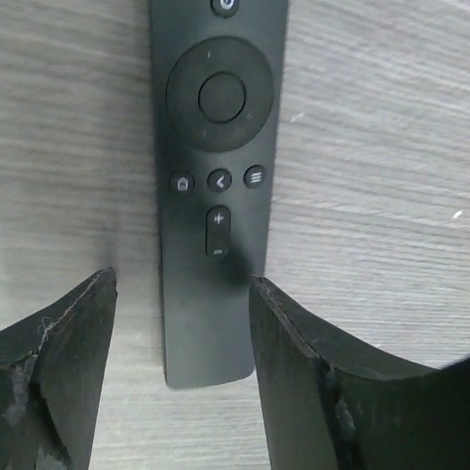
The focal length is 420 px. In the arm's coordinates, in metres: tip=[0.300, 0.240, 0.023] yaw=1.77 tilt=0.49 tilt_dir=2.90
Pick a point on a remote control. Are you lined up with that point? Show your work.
Remote control: at (216, 39)
Where the gripper would land: (180, 282)
Offset right in the image ≈ 0.010 m
Offset up in the image ≈ 0.078 m
Image right, in the arm's axes = (cos(yaw), sin(yaw)) = (cos(1.77), sin(1.77)) = (-0.198, 0.980)
Image up, in the arm's axes = (-sin(yaw), cos(yaw)) = (-0.980, -0.198)
Move = offset right · image right + offset up · image up = 0.010 · (-0.198, 0.980) + 0.078 · (-0.980, -0.198) = (-0.078, -0.006) m
Target = tip + move = (0.300, 0.240) + (-0.078, -0.006) = (0.222, 0.234) m
Distance to move = √((-0.078)² + (-0.006)²) = 0.078 m
Lined up (within 0.02 m)? 0.078 ≥ 0.02, so no
